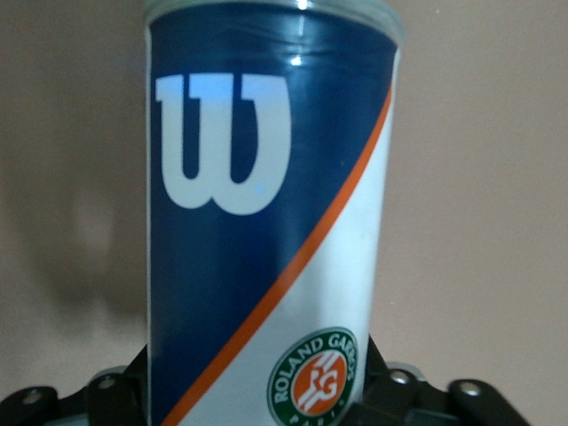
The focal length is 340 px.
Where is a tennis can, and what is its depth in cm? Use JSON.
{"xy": [266, 222], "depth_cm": 8.2}
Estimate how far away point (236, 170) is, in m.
0.081
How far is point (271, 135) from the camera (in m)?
0.079
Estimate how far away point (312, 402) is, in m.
0.092
